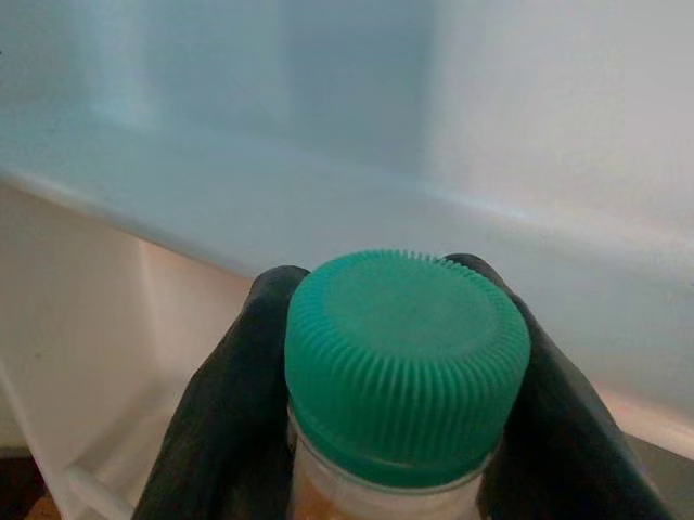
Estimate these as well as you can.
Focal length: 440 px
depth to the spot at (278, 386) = 59 mm
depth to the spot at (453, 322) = 62 mm
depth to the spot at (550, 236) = 133 mm
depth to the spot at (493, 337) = 60 mm
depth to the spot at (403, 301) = 65 mm
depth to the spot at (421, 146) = 142 mm
